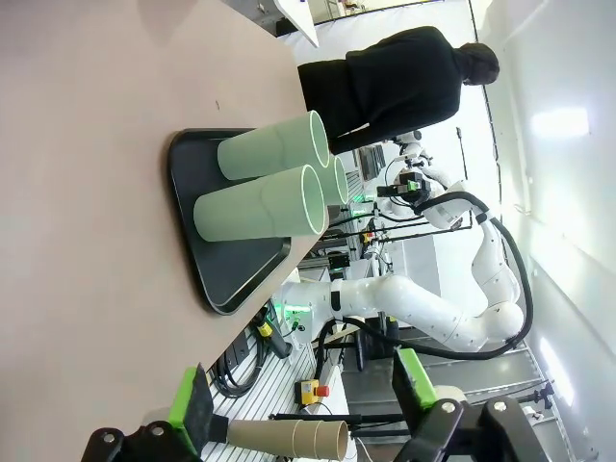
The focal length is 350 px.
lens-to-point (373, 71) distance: 1125 mm
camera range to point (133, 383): 302 mm
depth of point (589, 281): 2234 mm
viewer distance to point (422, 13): 2726 mm
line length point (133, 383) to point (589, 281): 3218 mm
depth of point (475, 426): 83 mm
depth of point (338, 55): 3058 mm
